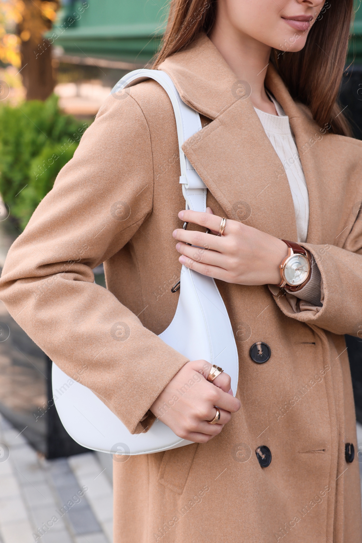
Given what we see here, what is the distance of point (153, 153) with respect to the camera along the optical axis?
118 centimetres

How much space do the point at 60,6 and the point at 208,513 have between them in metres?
9.89

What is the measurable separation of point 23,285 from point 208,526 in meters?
0.76

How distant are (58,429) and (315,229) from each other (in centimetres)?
271

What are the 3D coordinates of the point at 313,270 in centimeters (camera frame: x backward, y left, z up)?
(-133, -36, 0)

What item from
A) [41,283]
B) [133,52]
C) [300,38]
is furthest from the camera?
[133,52]

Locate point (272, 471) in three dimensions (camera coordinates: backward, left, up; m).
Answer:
(-1.31, -0.25, -0.54)

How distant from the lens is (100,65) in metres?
9.60

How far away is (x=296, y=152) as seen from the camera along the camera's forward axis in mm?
1530

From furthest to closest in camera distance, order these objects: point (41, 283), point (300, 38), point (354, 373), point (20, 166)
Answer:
point (20, 166) > point (354, 373) > point (300, 38) > point (41, 283)

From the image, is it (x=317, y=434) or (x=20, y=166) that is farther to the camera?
(x=20, y=166)

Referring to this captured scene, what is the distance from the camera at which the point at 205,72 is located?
52.8 inches

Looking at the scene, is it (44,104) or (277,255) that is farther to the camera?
(44,104)

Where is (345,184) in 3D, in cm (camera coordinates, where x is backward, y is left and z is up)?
(-156, -52, 28)

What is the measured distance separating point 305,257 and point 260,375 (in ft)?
1.10

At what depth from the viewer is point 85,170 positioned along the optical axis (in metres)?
1.14

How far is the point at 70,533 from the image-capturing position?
290 centimetres

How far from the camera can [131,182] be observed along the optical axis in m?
1.15

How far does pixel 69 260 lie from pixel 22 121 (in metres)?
5.29

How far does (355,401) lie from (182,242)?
305 cm

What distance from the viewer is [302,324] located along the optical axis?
141cm

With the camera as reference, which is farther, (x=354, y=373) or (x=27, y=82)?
(x=27, y=82)

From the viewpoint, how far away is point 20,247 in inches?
46.1
